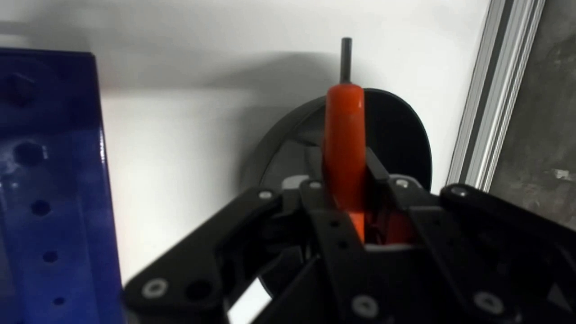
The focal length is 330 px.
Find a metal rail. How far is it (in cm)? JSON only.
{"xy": [490, 90], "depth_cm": 42.7}
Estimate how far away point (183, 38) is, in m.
0.243
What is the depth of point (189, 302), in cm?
7.5
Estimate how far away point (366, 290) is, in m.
0.072
